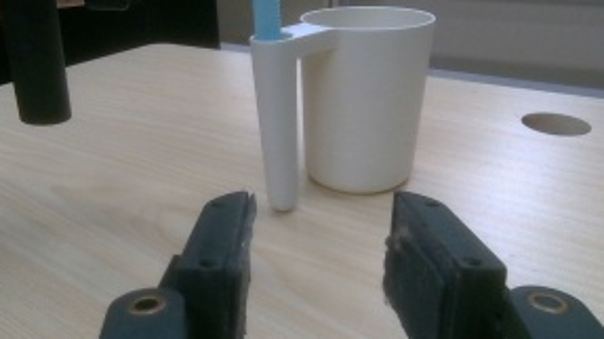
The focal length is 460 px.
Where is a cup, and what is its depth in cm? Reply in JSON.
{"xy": [363, 45], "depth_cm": 22.9}
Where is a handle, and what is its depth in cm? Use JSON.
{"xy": [308, 38], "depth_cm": 22.0}
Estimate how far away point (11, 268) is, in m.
0.235
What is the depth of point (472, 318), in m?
0.073
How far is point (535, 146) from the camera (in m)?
0.334
